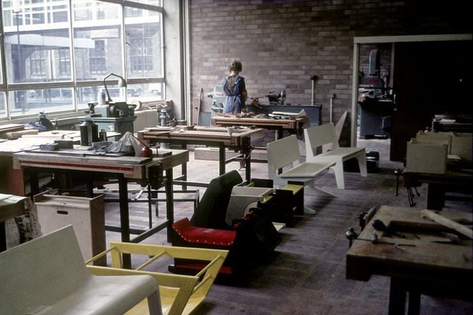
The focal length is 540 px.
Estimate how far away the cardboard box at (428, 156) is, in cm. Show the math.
Endpoints: (405, 156), (447, 156)
Physical span: about 26.1 cm
Span in the image = 447 - 405 = 42 px
Distance from the camera = focal length * physical span / span in the image = 540 * 26.1 / 42 = 335.6 cm
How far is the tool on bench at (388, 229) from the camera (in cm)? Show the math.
Endpoints: (373, 219), (404, 237)
Physical span: about 14.4 cm
Span in the image = sqrt((404 - 373)^2 + (237 - 219)^2) = 36 px
Distance from the camera = focal length * physical span / span in the image = 540 * 14.4 / 36 = 216.0 cm
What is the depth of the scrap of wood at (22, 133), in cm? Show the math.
Endpoints: (6, 136), (38, 131)
Physical span: about 36.4 cm
Span in the image = sqrt((38 - 6)^2 + (136 - 131)^2) = 32 px
Distance from the camera = focal length * physical span / span in the image = 540 * 36.4 / 32 = 614.2 cm
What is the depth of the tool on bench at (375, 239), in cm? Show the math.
Endpoints: (348, 241), (415, 244)
Physical span: about 26.2 cm
Span in the image = sqrt((415 - 348)^2 + (244 - 241)^2) = 67 px
Distance from the camera = focal length * physical span / span in the image = 540 * 26.2 / 67 = 211.2 cm
